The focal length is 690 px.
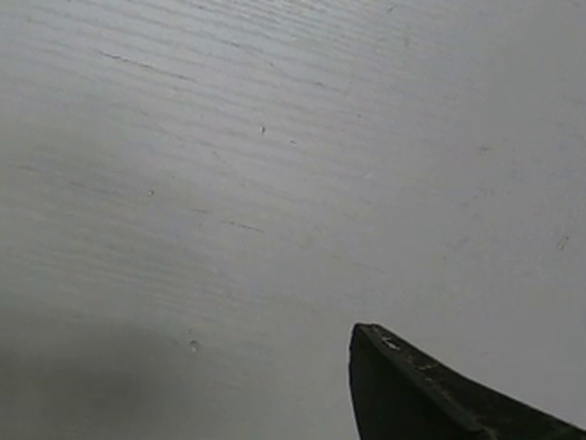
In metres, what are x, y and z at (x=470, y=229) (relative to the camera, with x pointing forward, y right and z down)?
(0.263, 0.063, 0.004)

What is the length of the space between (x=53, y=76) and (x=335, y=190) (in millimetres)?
102

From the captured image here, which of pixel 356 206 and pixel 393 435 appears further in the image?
pixel 356 206

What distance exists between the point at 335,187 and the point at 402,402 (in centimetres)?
13.5

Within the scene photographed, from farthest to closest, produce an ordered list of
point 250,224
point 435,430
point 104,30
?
point 250,224 > point 104,30 > point 435,430

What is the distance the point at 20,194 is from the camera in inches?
8.46

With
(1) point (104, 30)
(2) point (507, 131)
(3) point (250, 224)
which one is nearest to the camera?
(1) point (104, 30)

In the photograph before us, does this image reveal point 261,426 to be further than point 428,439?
Yes

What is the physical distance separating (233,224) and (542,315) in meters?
0.125

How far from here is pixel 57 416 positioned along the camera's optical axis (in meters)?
0.227

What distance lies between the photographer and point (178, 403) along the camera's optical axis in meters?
0.239

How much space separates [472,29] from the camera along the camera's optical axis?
0.253 meters

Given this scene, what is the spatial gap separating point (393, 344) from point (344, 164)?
0.396ft

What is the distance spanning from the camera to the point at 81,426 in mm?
230

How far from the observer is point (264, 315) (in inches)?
9.61

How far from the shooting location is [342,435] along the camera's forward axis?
0.850 feet

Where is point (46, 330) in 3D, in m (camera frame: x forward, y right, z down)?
(0.223, -0.083, 0.037)

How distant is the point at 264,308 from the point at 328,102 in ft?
0.242

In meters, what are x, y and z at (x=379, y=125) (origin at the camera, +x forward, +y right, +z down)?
(0.247, 0.029, -0.032)

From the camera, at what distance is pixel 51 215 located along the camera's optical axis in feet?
0.717

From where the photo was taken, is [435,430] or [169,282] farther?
[169,282]

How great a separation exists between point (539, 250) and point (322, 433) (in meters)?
0.105

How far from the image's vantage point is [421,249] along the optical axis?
0.258 metres
